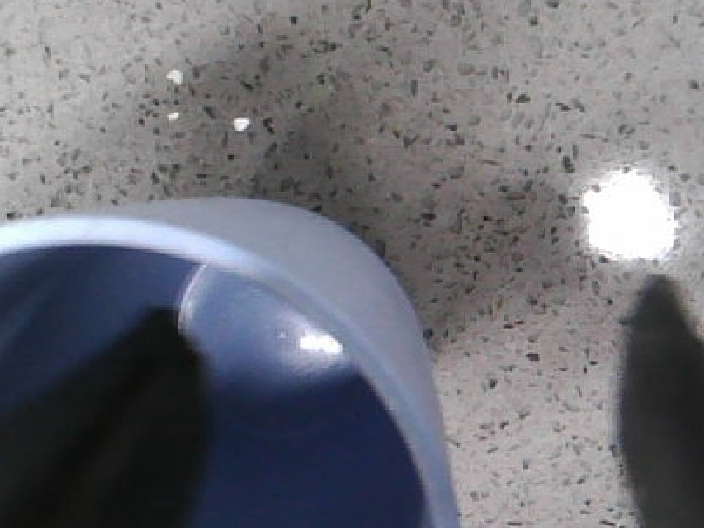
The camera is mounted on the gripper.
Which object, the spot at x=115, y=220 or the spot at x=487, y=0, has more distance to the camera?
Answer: The spot at x=487, y=0
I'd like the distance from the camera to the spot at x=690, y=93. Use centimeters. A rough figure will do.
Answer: 18 cm
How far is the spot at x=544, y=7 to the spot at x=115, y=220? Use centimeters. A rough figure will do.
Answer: 12 cm
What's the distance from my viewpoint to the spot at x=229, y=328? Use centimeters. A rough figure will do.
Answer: 20 cm
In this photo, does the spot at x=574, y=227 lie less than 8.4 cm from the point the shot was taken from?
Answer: Nope
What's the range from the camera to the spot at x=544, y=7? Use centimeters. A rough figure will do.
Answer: 18 cm
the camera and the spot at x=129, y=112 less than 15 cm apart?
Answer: Nope
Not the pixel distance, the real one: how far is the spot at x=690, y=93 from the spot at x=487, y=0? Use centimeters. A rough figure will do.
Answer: 5 cm
